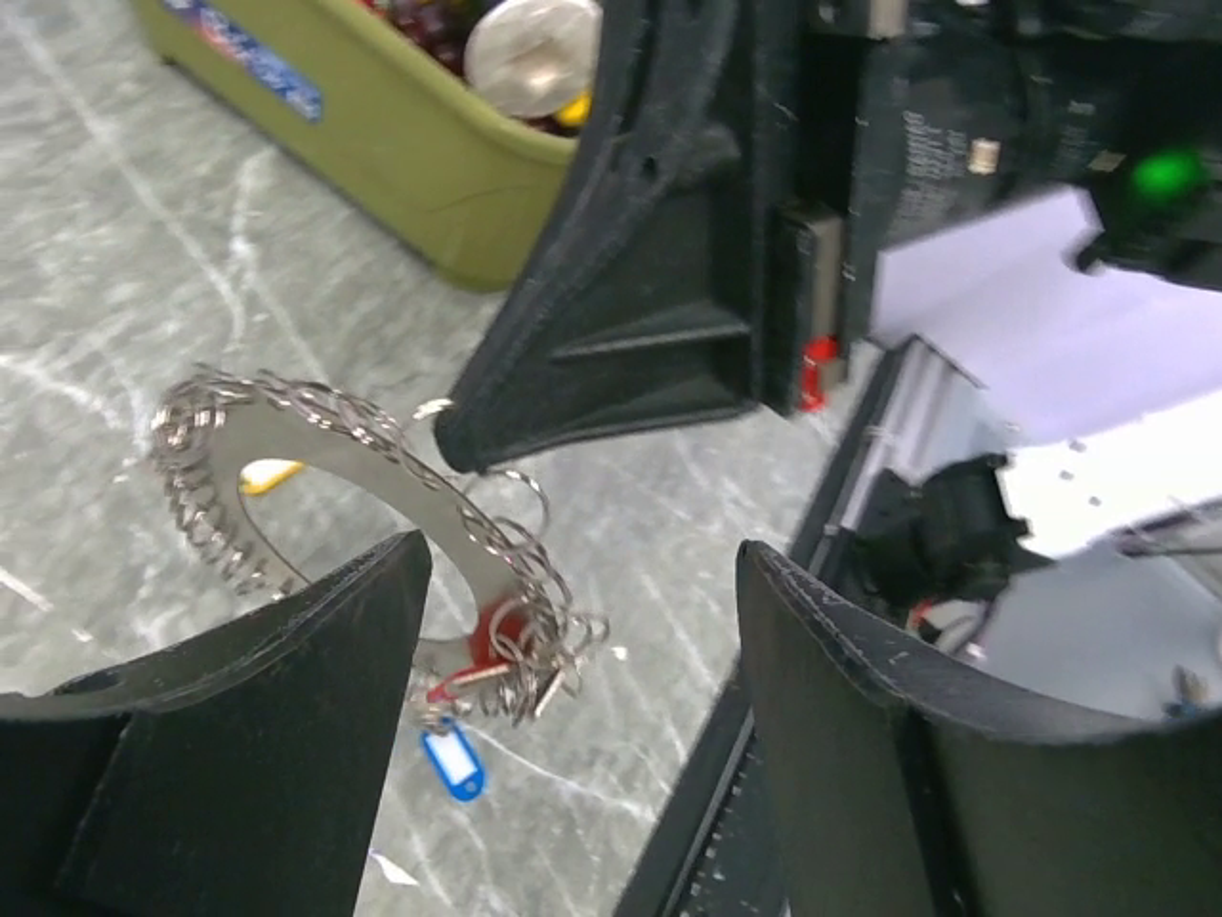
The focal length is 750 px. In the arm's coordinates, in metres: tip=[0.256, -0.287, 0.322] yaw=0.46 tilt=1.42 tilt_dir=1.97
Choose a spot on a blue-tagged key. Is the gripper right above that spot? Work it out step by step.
Blue-tagged key: pixel (455, 763)
Spot straight below the gripper: (468, 659)
Gap right in the image ≈ 0.048 m
Gap up in the image ≈ 0.003 m
Image right, in the arm's axes = (cos(yaw), sin(yaw)) = (cos(0.46), sin(0.46)) = (0.896, 0.444)
Image up, in the arm's axes = (-sin(yaw), cos(yaw)) = (-0.444, 0.896)
Move = gap right × image right + gap up × image up = 0.048 × (0.896, 0.444) + 0.003 × (-0.444, 0.896) = (0.042, 0.024) m
Goal = tip + move = (0.256, -0.287) + (0.042, 0.024) = (0.298, -0.263) m
Length of the move = √(0.042² + 0.024²) = 0.048 m
Lined up (within 0.02 m)? 0.048 ≥ 0.02, so no
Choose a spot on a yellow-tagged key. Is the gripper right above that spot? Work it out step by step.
Yellow-tagged key: pixel (264, 478)
Spot straight below the gripper: (468, 659)
Gap right in the image ≈ -0.084 m
Gap up in the image ≈ 0.146 m
Image right, in the arm's axes = (cos(yaw), sin(yaw)) = (cos(0.46), sin(0.46)) = (0.896, 0.444)
Image up, in the arm's axes = (-sin(yaw), cos(yaw)) = (-0.444, 0.896)
Move = gap right × image right + gap up × image up = -0.084 × (0.896, 0.444) + 0.146 × (-0.444, 0.896) = (-0.140, 0.094) m
Goal = tip + move = (0.256, -0.287) + (-0.140, 0.094) = (0.116, -0.193) m
Length of the move = √((-0.140)² + 0.094²) = 0.169 m
Lined up (within 0.02 m)? 0.169 ≥ 0.02, so no
